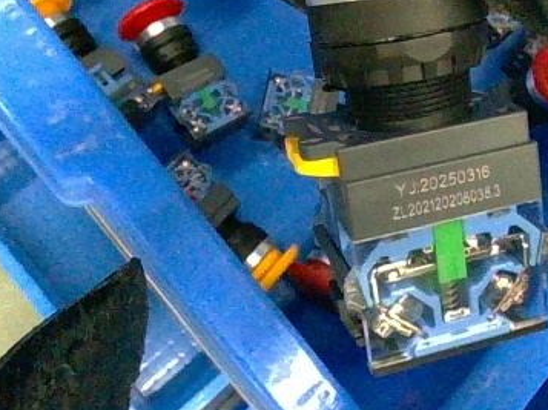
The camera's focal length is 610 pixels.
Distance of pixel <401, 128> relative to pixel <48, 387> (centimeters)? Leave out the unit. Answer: 5.8
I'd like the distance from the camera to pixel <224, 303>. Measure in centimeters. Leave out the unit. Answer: 15.2
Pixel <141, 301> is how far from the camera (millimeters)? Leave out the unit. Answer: 106
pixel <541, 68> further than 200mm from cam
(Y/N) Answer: Y
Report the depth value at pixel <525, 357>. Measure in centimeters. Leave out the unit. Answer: 16.3
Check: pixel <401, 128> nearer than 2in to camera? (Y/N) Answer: N
